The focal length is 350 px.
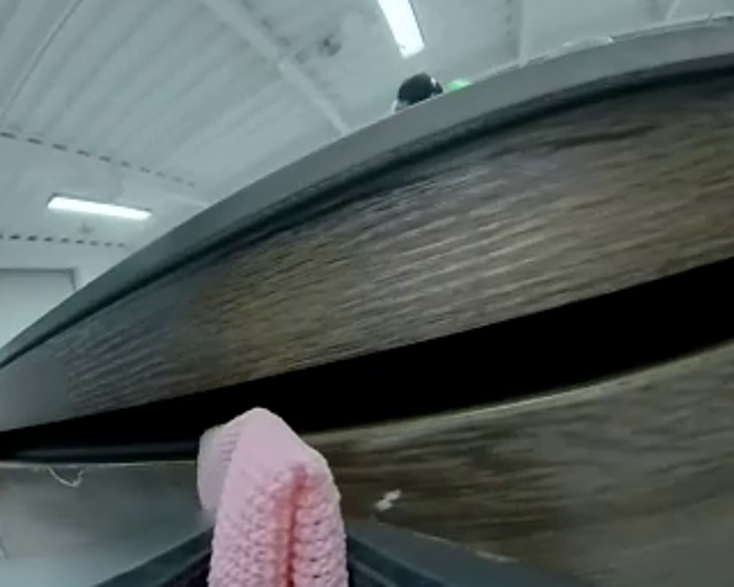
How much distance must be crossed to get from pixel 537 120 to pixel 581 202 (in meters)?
0.026

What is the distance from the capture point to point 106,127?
2.317 metres

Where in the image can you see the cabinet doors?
(682, 443)

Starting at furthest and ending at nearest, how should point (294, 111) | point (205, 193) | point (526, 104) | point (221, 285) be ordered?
point (205, 193) → point (294, 111) → point (221, 285) → point (526, 104)

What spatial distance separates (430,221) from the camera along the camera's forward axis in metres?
0.102

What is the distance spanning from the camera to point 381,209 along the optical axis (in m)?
0.105

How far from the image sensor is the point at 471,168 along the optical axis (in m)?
0.099

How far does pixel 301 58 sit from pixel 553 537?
3.308m

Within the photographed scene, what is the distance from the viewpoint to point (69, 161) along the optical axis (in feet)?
7.637

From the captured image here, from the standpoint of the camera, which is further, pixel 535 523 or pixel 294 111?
pixel 294 111

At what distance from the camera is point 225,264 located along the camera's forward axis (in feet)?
0.382

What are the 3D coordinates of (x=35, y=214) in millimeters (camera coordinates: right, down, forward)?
(-3633, -1047, 2781)

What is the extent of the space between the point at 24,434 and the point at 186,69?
2955 millimetres

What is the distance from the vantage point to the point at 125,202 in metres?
3.329

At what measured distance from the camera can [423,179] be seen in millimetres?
102

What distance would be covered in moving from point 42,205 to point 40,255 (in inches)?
40.07

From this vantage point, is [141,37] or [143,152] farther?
[143,152]

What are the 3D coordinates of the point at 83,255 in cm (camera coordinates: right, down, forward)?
(-395.0, -66.3, 389.6)
